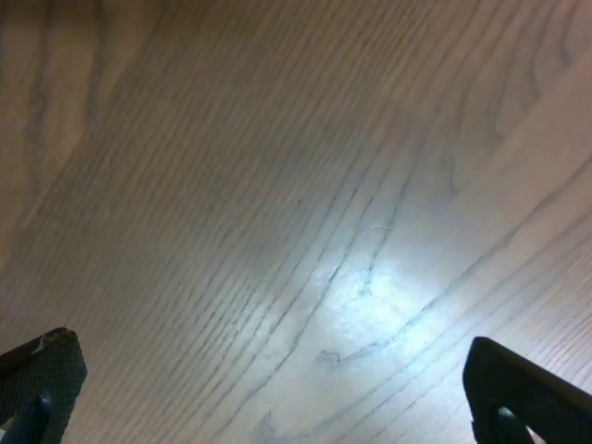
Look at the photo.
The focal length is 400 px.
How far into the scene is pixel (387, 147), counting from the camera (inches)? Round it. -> Somewhere near 8 inches.
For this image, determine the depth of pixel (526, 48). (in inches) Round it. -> Around 8 inches.
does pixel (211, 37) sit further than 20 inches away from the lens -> no
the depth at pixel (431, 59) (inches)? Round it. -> Somewhere near 8 inches.
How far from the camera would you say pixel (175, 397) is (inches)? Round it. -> Its depth is about 9 inches.
